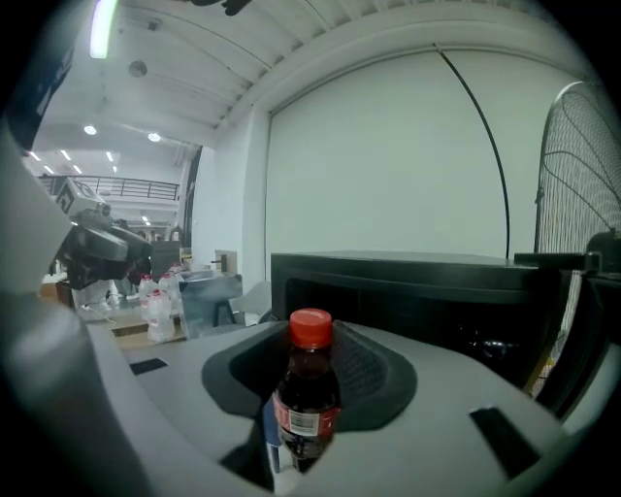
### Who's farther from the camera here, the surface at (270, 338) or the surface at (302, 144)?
surface at (302, 144)

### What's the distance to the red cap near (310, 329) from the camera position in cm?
9.4

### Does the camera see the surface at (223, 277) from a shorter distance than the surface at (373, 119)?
No.

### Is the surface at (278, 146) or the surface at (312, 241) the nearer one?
surface at (312, 241)

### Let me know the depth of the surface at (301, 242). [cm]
108.8

